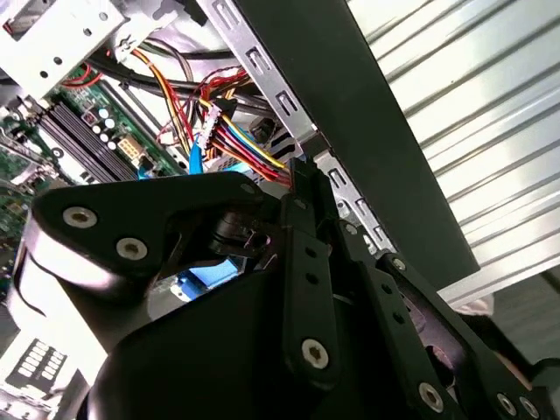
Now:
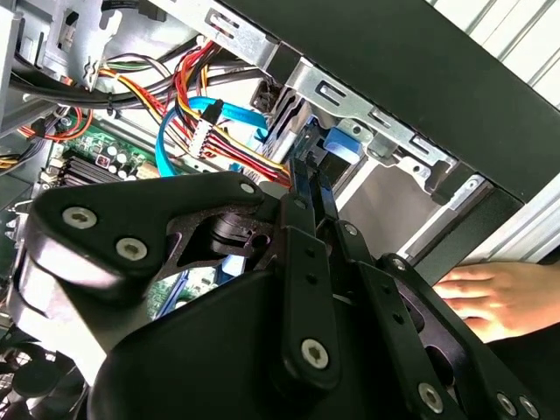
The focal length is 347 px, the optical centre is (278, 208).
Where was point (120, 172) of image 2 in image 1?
[102, 135]
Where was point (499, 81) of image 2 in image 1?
[443, 214]
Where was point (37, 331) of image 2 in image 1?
on the gripper
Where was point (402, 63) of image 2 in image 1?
[391, 180]
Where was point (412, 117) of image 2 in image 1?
[382, 215]
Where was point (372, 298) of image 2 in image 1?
on the gripper
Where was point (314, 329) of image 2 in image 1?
on the gripper
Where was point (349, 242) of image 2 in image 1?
on the gripper
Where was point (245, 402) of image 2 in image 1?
on the gripper
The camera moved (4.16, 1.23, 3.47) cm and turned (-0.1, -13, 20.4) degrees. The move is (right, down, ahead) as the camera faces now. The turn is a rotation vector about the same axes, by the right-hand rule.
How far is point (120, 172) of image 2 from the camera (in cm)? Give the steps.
Same point in image 1: (102, 135)
Lens distortion: small
Corrected for the turn = (102, 135) rotated by (0.1, 13, -20.4) degrees = (178, 188)
Shift in x = 178 - 120 = 58 px
Pixels from centre = 178 - 278 = -100 px
Depth = (focal length * move right - pixels from centre * move ahead) / shift = (347 * 4.16 - (-100) * 3.47) / 58 = (1443.52 - (-347)) / 58 = 1790.52 / 58 = 30.9 cm
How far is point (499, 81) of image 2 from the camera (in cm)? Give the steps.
Same point in image 1: (443, 214)
Lens distortion: small
Corrected for the turn = (443, 214) rotated by (0.1, 13, -20.4) degrees = (541, 132)
Shift in y = 132 - 81 = 51 px
Pixels from centre = 132 - 208 = -76 px
Depth = (focal length * move down - pixels from centre * move ahead) / shift = (347 * 1.23 - (-76) * 3.47) / 51 = (426.81 - (-263.72)) / 51 = 690.53 / 51 = 13.5 cm
